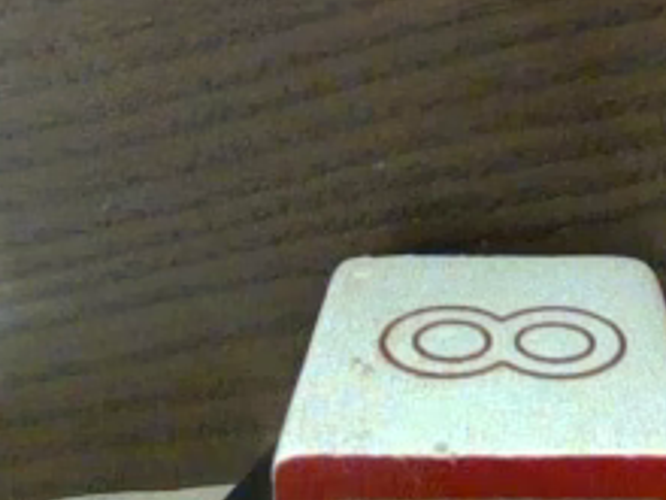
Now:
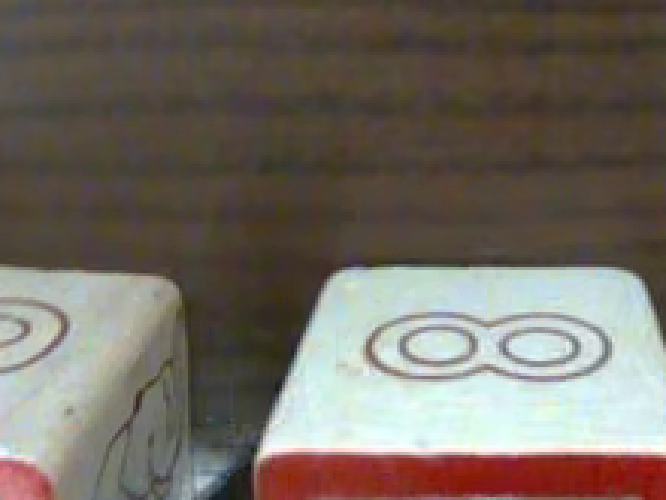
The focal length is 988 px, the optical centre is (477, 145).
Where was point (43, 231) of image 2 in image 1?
[164, 455]
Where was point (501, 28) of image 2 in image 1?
[506, 221]
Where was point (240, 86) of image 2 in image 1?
[299, 308]
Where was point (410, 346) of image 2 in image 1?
moved
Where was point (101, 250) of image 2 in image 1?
[212, 463]
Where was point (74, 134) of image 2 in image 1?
[173, 371]
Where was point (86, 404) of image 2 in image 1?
out of view
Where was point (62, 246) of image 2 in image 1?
[180, 466]
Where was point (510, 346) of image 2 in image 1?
moved
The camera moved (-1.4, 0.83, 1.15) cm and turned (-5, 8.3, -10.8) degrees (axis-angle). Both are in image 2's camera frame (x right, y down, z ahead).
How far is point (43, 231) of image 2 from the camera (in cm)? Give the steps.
Match in image 1: (164, 455)
Lens distortion: small
Corrected for the turn = (164, 455) rotated by (5, -8.3, 10.8) degrees = (-41, 299)
Parallax in x = -41 - 43 = -84 px
Pixels from centre = -41 - 477 = -518 px
Depth = (focal length * move right - pixels from centre * move ahead) / parallax = (988 * (-1.4) - (-518) * 1.15) / (-84) = (-1383.2 - (-595.7)) / (-84) = -787.5 / (-84) = 9.4 cm
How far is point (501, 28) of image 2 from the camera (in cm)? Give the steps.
Match in image 1: (506, 221)
Lens distortion: small
Corrected for the turn = (506, 221) rotated by (5, -8.3, 10.8) degrees = (357, 126)
Parallax in x = 357 - 501 = -144 px
Pixels from centre = 357 - 477 = -120 px
Depth = (focal length * move right - pixels from centre * move ahead) / parallax = (988 * (-1.4) - (-120) * 1.15) / (-144) = (-1383.2 - (-138)) / (-144) = -1245.2 / (-144) = 8.6 cm
